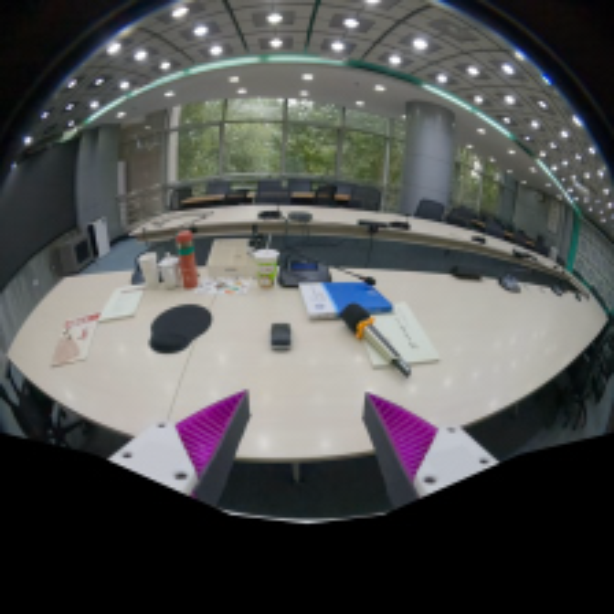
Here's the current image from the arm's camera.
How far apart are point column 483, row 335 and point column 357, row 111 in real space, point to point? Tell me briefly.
About 592.6 cm apart.
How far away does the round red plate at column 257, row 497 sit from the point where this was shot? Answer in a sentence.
I can't answer that: there isn't a round red plate in the photo.
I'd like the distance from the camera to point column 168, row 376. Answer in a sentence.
Point column 168, row 376 sits about 49.5 cm away.
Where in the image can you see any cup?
column 187, row 267
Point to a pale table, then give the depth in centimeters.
column 494, row 344, 66.1 cm
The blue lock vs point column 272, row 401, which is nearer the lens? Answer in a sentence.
I can't see the blue lock here.
